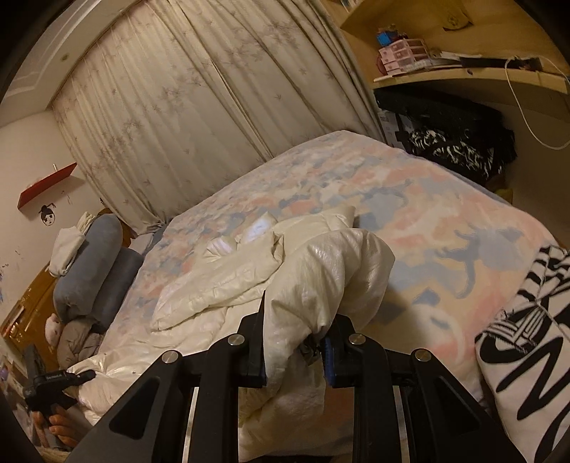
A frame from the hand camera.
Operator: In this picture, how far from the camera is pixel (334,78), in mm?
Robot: 1254 mm
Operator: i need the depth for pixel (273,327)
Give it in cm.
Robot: 7.8 cm
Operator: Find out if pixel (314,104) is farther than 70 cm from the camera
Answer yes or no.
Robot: yes
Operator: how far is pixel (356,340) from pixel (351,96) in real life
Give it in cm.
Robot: 171.4 cm
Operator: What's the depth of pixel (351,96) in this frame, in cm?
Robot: 131.3 cm
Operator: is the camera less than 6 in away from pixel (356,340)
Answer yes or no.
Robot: yes
